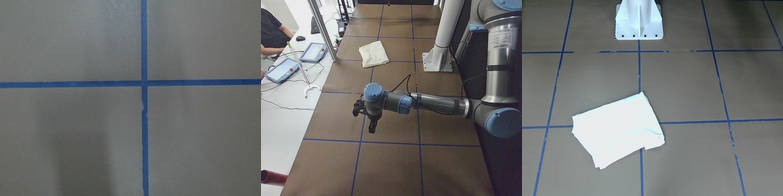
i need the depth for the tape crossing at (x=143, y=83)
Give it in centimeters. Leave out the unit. 32.2
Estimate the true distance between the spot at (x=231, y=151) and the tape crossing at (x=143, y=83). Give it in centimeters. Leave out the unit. 18.9
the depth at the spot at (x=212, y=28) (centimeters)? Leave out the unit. 32.3
